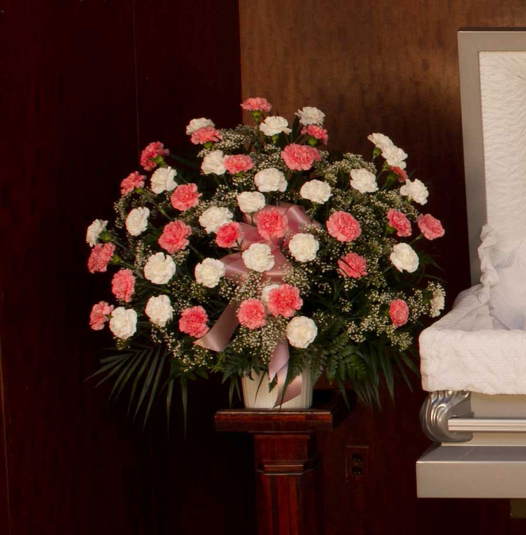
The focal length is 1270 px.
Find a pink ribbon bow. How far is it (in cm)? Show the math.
Location: (276, 275)
Edges: (269, 206), (274, 404)
Size in the image = √((274 - 269)² + (404 - 206)²) = 198 px
Real size ≈ 41.1 cm
Distance from the camera = focal length × real size / size in the image = 1270 × 41.1 / 198 = 263.6 cm
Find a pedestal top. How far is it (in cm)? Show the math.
Location: (289, 419)
Edges: (216, 425), (353, 405)
Size in the image = √((353 - 216)² + (425 - 405)²) = 138 px
Real size ≈ 28.9 cm
Distance from the camera = focal length × real size / size in the image = 1270 × 28.9 / 138 = 266.0 cm
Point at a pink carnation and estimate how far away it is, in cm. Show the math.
Location: (300, 156)
Edges: (281, 155), (320, 158)
Size in the image = √((320 - 281)² + (158 - 155)²) = 39 px
Real size ≈ 8.4 cm
Distance from the camera = focal length × real size / size in the image = 1270 × 8.4 / 39 = 273.5 cm
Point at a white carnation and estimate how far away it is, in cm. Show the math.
Location: (123, 322)
Edges: (122, 338), (124, 308)
Size in the image = √((124 - 122)² + (338 - 308)²) = 30 px
Real size ≈ 6.1 cm
Distance from the camera = focal length × real size / size in the image = 1270 × 6.1 / 30 = 258.2 cm
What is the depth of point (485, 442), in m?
2.432
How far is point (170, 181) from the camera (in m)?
2.720
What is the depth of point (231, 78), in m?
3.551
